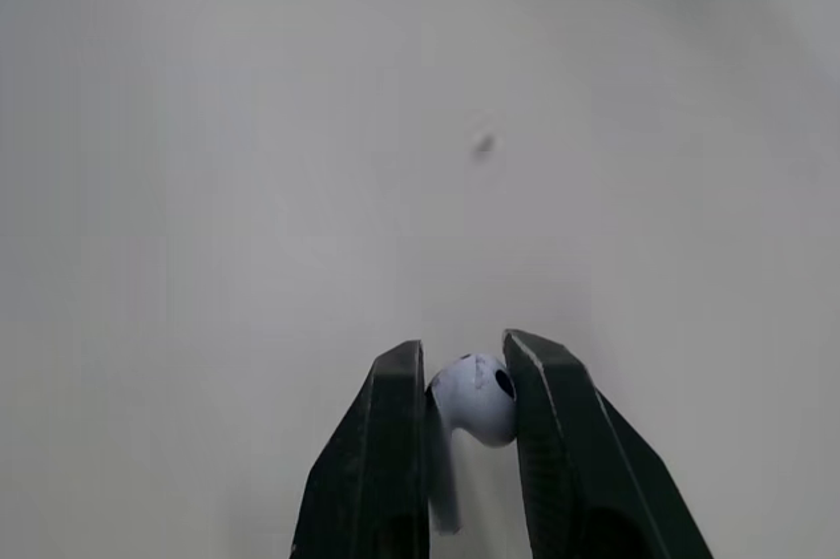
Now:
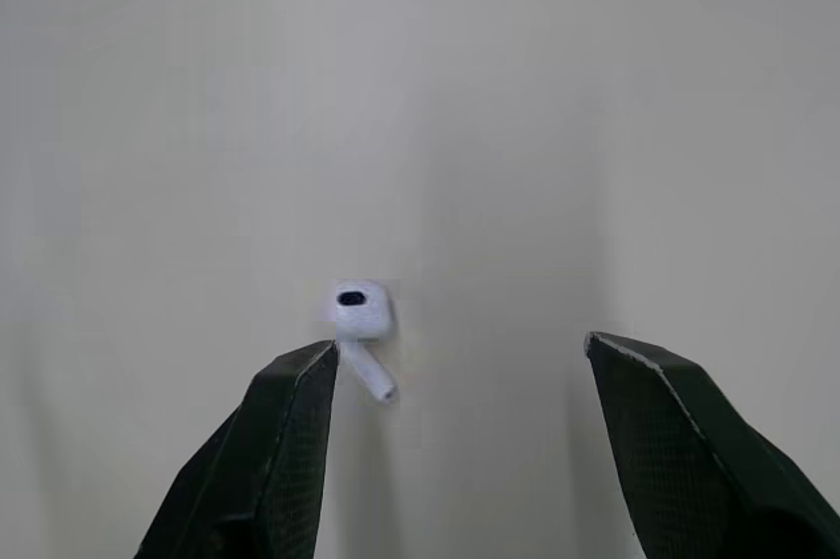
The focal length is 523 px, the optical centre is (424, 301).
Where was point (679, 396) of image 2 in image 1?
on the gripper
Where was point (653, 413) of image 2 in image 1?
on the gripper
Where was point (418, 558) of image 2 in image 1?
out of view
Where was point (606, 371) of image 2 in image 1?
on the gripper
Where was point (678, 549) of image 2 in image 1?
on the gripper
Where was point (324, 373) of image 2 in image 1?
on the gripper
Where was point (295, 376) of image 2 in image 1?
on the gripper
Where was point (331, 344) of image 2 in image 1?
on the gripper
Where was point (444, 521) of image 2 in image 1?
out of view
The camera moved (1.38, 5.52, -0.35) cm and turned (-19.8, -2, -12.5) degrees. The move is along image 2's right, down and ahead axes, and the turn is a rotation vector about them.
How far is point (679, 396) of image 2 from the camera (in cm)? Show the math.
Match in image 1: it moves with the camera, so can't triangulate
Estimated depth ≈ 7.0 cm
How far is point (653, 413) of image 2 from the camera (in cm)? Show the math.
Match in image 1: it moves with the camera, so can't triangulate
Estimated depth ≈ 7.6 cm
